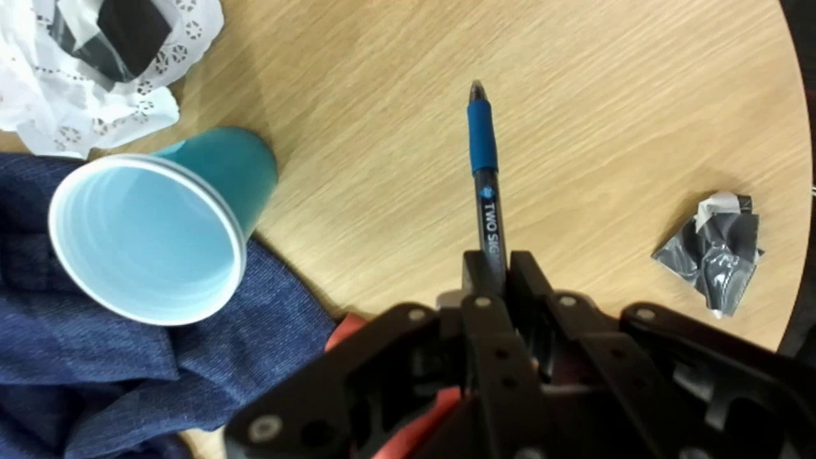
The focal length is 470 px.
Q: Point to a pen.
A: (486,184)
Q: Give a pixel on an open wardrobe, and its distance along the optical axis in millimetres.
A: This photo doesn't show any open wardrobe.
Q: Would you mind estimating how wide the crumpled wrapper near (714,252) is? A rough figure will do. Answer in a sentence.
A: The real-world width of the crumpled wrapper near (714,252) is close to 66 millimetres.
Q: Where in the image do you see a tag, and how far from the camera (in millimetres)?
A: This photo doesn't show any tag.
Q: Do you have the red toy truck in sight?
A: no
